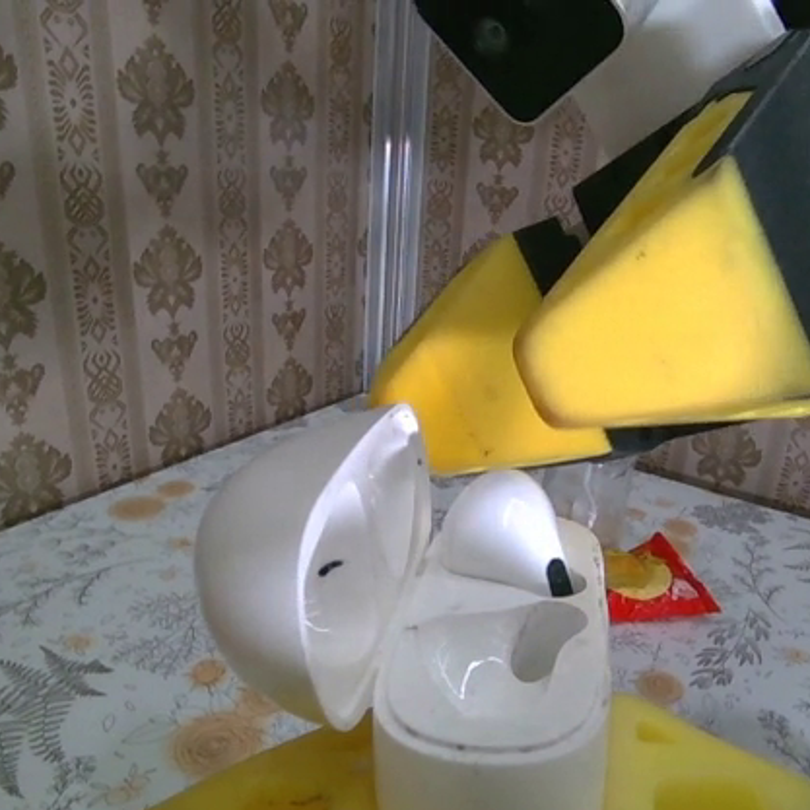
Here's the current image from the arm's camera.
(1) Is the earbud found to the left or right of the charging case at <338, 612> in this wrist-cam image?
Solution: Right.
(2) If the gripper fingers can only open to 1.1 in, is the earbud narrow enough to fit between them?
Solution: Yes.
